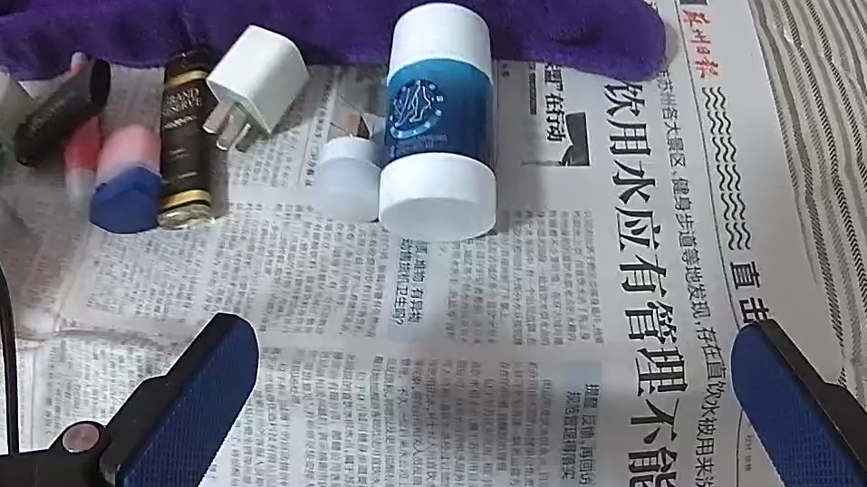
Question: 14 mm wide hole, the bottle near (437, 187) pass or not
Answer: no

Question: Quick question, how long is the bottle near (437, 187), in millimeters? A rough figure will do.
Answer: 81 mm

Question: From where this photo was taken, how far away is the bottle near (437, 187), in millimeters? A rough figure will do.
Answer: 158 mm

